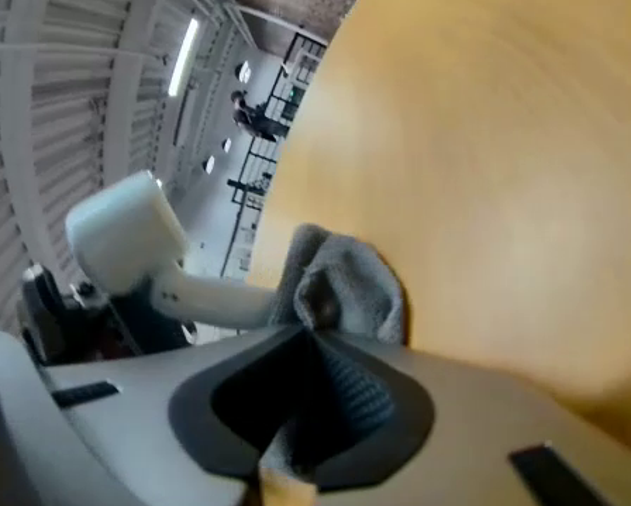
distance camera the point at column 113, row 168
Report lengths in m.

approximately 2.187m

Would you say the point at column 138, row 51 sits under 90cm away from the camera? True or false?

false

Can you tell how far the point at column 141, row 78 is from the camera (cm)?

approximately 197.6cm

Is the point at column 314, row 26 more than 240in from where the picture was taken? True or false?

false

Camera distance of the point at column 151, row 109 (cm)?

approximately 271.6cm

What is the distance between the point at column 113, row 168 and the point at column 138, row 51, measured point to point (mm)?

approximately 1669mm

